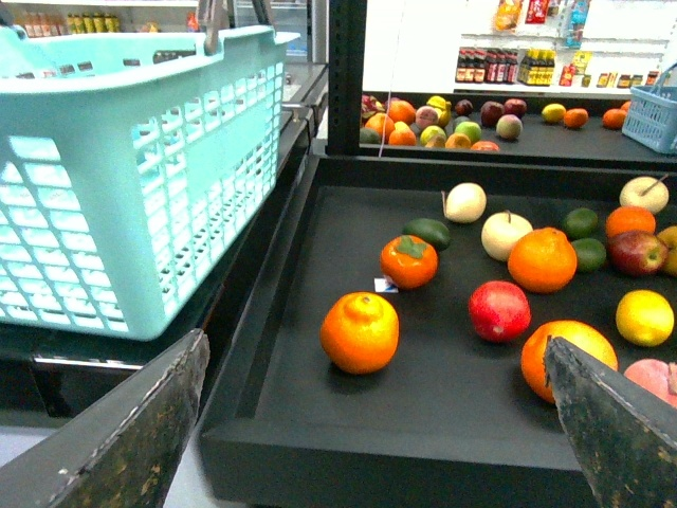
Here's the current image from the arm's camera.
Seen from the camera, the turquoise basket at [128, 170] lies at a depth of 238 millimeters.
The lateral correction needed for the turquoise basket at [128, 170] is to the left.
